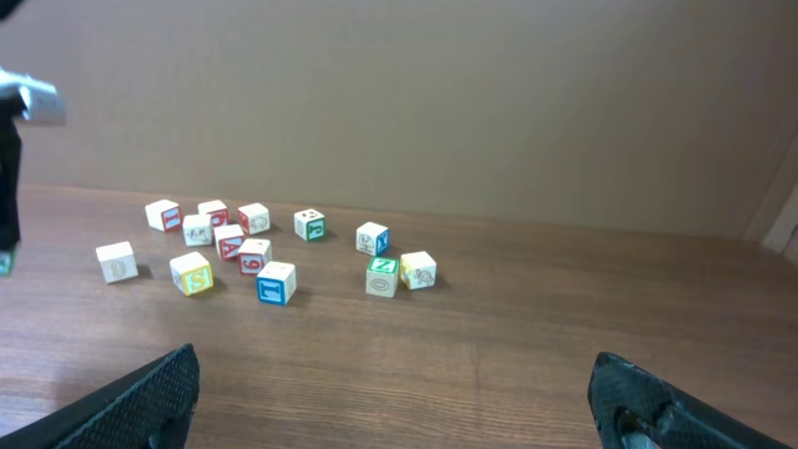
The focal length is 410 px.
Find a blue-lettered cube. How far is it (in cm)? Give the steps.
Position in the image: (372, 236)
Endpoints: (357, 238), (388, 238)
Size in pixels = 388 - 357 = 31 px
Actual size ≈ 3.9 cm
Depth = focal length · actual size / size in pixels = 410 · 3.9 / 31 = 51.6 cm
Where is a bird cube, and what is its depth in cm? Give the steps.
Position in the image: (115, 255)
Endpoints: (112, 245), (121, 280)
Size in pixels = √((121 - 112)² + (280 - 245)²) = 36 px
Actual size ≈ 3.9 cm
Depth = focal length · actual size / size in pixels = 410 · 3.9 / 36 = 44.4 cm
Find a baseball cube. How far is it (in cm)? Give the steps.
Position in the image: (192, 275)
Endpoints: (185, 254), (197, 291)
Size in pixels = √((197 - 185)² + (291 - 254)²) = 39 px
Actual size ≈ 4.1 cm
Depth = focal length · actual size / size in pixels = 410 · 4.1 / 39 = 43.1 cm
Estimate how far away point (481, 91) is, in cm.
56.0
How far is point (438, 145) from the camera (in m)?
0.597
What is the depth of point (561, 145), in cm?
58.6
